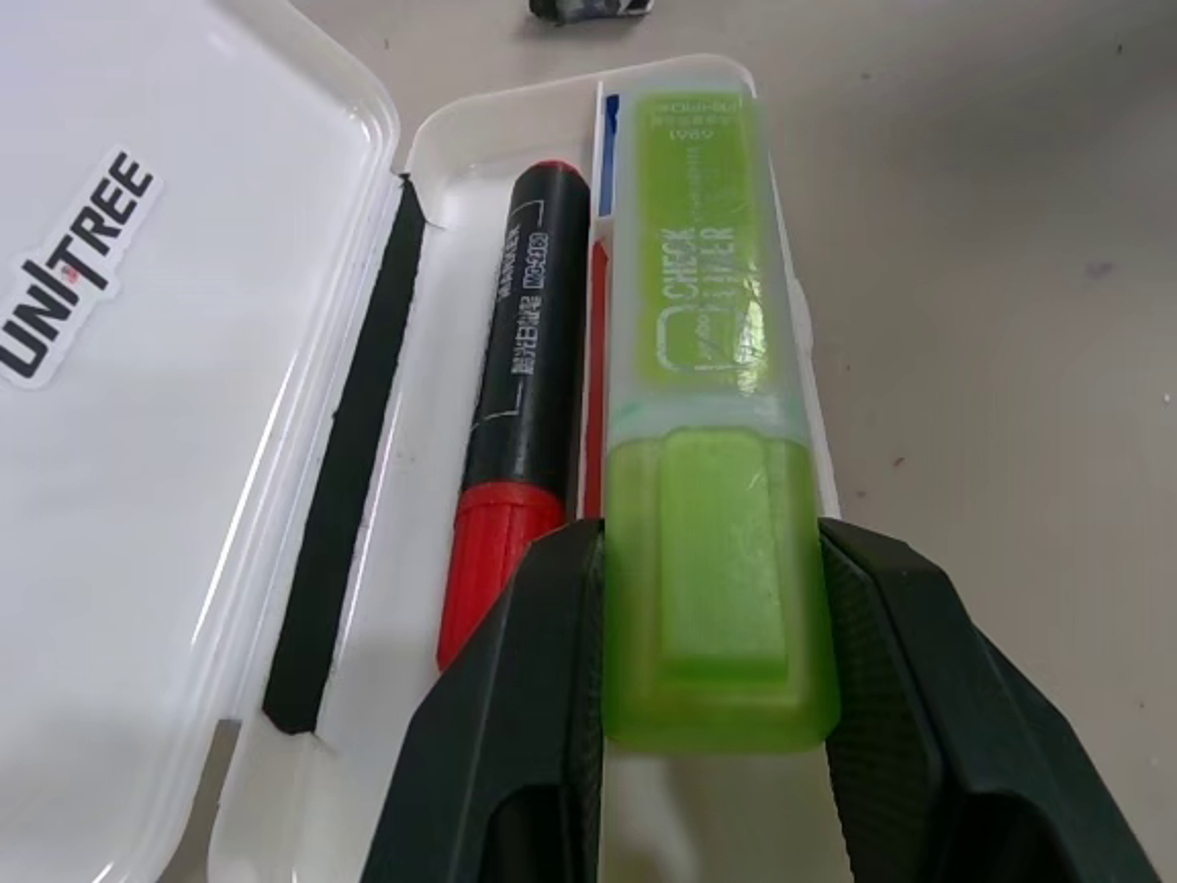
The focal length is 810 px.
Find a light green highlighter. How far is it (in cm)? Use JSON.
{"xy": [720, 665], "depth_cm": 8.3}
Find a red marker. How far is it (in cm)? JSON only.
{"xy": [520, 444], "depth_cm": 12.3}
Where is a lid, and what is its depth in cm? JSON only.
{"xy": [201, 189], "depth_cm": 14.6}
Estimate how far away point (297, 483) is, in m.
0.142
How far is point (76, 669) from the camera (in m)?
0.108
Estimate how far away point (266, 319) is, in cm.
14.9
